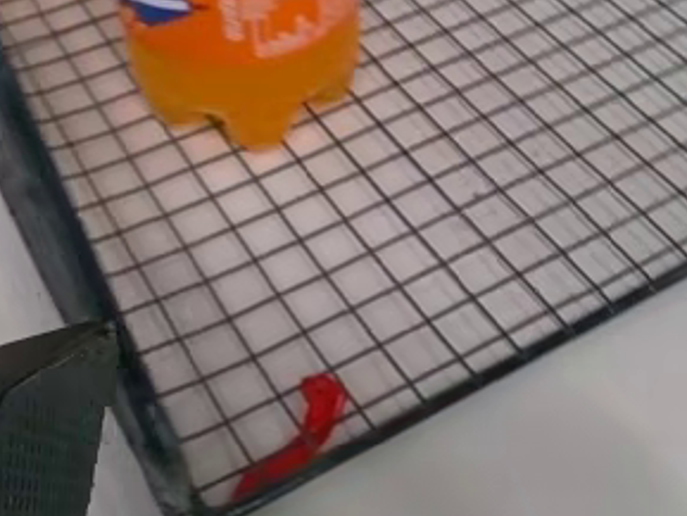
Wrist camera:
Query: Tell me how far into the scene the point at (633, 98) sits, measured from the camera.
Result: approx. 26 centimeters
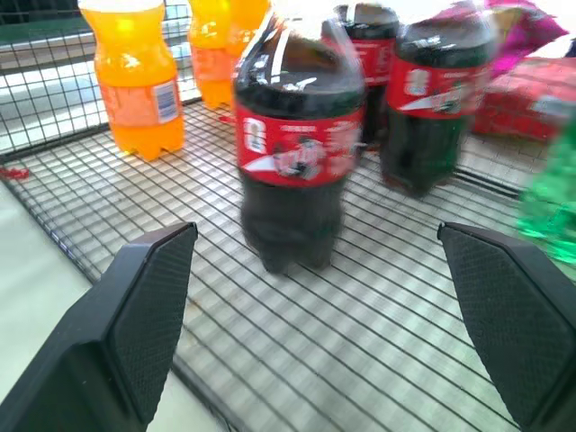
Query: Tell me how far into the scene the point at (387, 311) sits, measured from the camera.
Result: approx. 20 centimeters
